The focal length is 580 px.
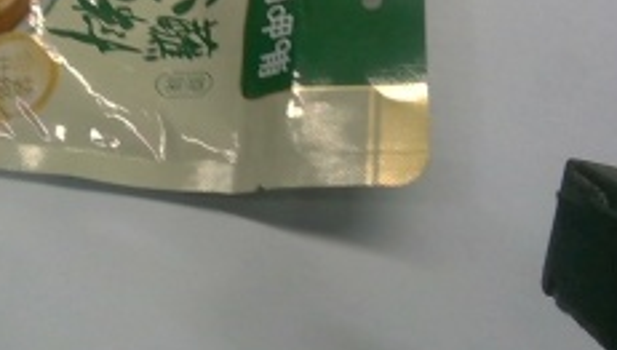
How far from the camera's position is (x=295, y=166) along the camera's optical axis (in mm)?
143

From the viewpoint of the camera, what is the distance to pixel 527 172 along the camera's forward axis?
17.5 centimetres

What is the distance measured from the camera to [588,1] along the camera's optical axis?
8.28 inches

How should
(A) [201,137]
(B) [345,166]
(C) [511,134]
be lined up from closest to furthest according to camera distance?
(B) [345,166] → (A) [201,137] → (C) [511,134]

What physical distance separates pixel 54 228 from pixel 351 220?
83 millimetres

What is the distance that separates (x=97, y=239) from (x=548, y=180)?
12.6cm

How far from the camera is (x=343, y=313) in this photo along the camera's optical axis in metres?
0.15

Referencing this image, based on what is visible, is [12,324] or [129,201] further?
[129,201]

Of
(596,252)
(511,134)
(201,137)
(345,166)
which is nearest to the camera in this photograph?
(596,252)

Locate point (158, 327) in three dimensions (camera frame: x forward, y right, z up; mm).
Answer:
(144, -38, -38)

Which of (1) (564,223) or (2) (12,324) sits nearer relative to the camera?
(1) (564,223)

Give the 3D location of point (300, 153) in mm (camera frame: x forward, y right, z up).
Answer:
(144, -2, 5)

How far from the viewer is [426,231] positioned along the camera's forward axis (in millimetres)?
163

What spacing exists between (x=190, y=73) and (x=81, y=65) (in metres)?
0.03

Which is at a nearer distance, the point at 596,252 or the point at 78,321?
the point at 596,252

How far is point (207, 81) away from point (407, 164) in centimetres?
6.6

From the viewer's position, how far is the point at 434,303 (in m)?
0.15

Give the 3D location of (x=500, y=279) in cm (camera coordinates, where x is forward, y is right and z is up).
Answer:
(15.8, 4.7, -2.6)

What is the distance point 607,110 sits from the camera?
187 mm

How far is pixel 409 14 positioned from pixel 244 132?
5.3cm

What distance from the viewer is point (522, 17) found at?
0.674ft

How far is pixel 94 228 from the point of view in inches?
6.15
